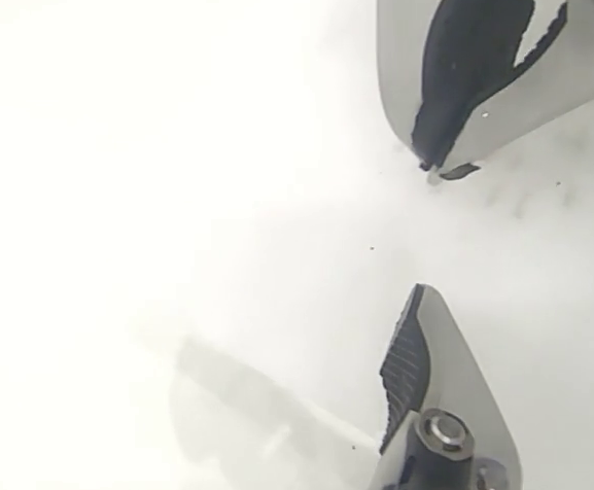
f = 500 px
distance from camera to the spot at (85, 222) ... 234 mm
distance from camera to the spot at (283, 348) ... 186 mm
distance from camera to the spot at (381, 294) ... 179 mm
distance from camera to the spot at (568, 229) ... 166 mm
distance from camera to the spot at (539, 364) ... 161 mm
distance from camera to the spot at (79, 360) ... 215 mm
